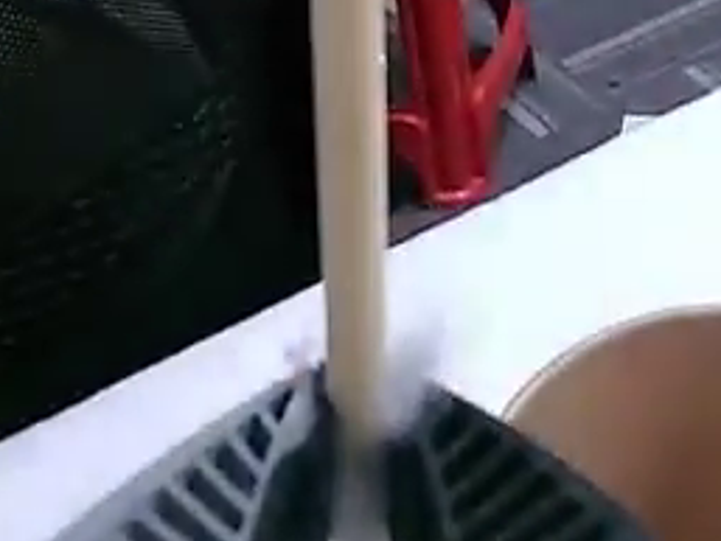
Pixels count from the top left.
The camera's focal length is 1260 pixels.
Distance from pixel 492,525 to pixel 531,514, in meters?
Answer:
Around 0.003 m, point to point.
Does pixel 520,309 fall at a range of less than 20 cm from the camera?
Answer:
No.
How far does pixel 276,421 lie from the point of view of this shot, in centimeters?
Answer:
12.3 cm, roughly.
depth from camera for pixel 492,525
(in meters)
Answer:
That's 0.108 m.
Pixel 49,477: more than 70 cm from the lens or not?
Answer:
No.
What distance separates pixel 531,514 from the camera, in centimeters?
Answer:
It's about 10.9 cm away.
